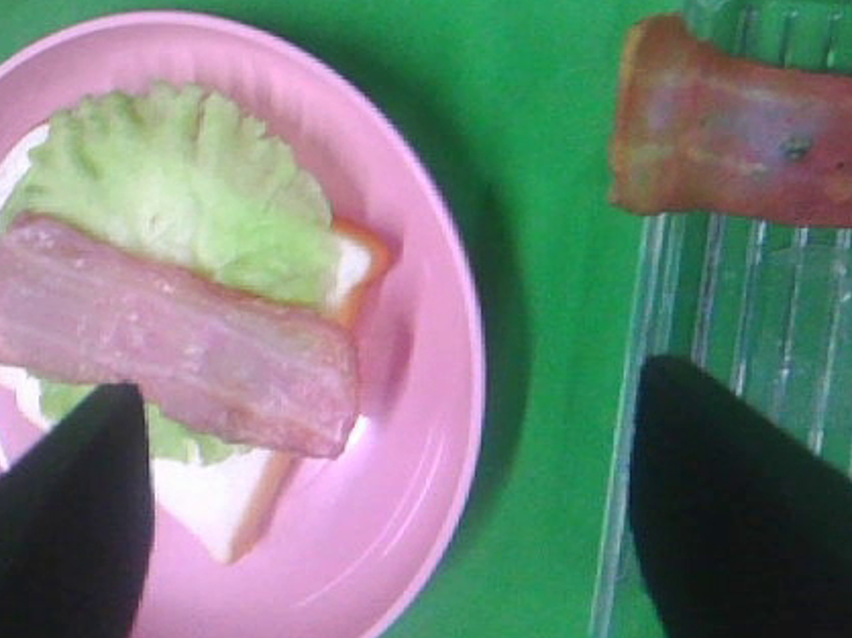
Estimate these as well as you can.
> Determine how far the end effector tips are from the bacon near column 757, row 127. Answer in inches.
7.9
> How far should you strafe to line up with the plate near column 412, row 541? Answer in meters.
0.015 right
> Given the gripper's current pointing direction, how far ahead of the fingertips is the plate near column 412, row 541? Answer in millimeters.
141
